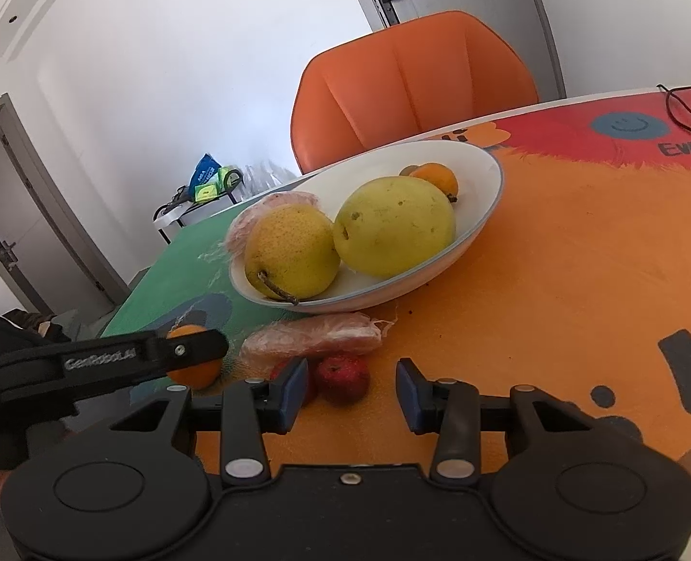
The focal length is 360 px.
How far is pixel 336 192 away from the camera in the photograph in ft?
1.046

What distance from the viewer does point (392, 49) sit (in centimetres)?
60.7

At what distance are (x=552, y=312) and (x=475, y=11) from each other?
1805mm

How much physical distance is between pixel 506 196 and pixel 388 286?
149 millimetres

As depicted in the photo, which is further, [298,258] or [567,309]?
[298,258]

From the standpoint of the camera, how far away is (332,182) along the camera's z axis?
12.75 inches

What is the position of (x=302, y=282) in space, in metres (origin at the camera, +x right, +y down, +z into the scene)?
(-0.024, 0.001, 0.200)

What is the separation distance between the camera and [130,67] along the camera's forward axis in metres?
1.575

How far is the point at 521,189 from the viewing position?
0.251 meters

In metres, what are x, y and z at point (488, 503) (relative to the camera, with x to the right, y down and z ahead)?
(0.023, 0.036, 0.046)

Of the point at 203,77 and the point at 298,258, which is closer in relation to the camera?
the point at 298,258

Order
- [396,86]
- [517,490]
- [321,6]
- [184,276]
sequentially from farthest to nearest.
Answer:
[321,6] → [396,86] → [184,276] → [517,490]

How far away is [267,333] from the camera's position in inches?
7.55

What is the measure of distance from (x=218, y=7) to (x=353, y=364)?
1.999 metres

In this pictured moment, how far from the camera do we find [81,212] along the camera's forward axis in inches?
83.66

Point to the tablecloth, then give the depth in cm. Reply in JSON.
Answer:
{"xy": [557, 275], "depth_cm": 17.4}

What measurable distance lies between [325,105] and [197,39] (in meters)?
1.479

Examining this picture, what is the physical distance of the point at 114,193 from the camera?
84.59 inches

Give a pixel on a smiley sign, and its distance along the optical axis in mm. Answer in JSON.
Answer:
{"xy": [628, 126], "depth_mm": 260}
